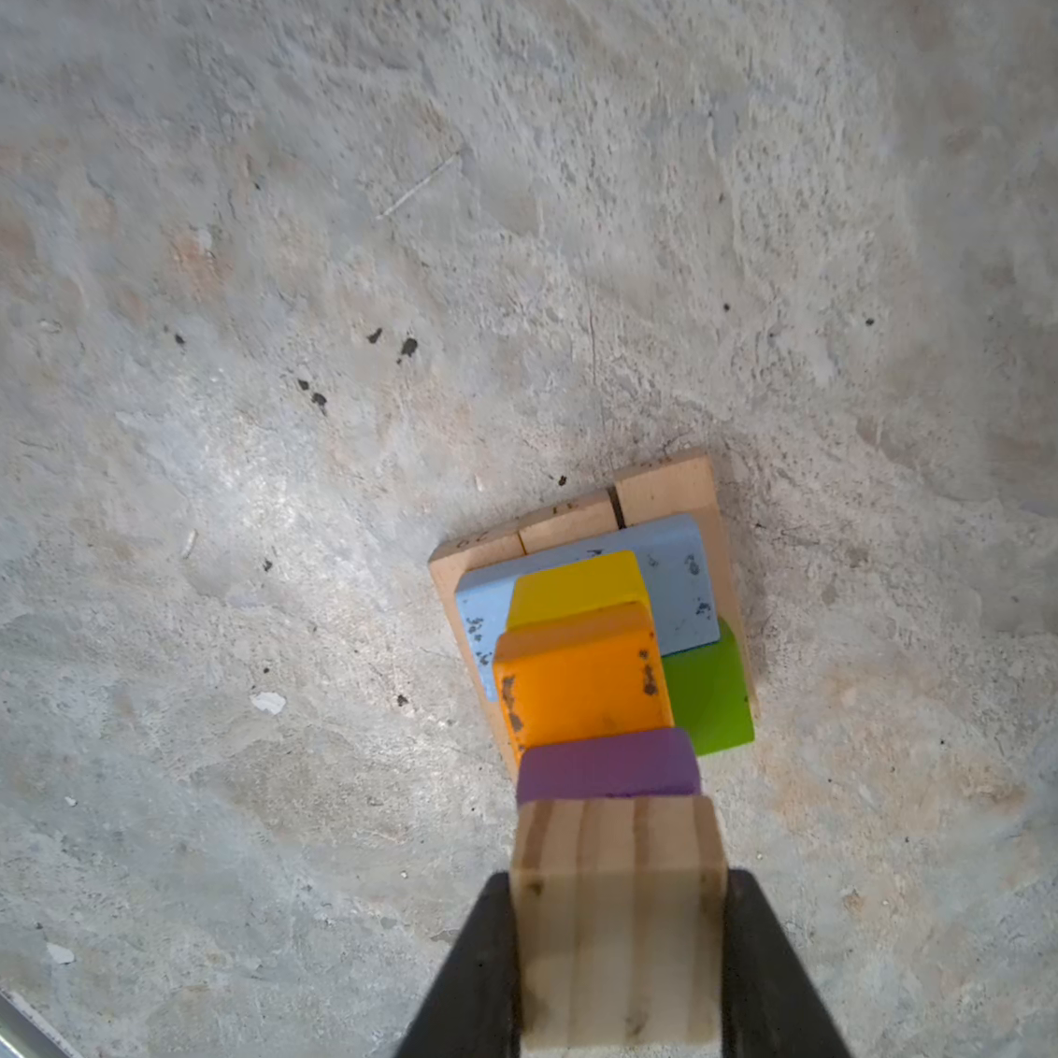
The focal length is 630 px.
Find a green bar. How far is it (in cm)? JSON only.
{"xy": [713, 691], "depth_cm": 16.2}
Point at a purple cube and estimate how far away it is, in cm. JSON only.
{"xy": [606, 767], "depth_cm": 10.4}
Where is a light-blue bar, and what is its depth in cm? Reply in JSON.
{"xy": [680, 579], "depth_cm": 15.2}
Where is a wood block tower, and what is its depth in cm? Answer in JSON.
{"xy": [582, 627], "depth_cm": 11.3}
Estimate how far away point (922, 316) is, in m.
0.169
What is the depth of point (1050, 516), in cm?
18.9
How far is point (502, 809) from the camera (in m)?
0.200
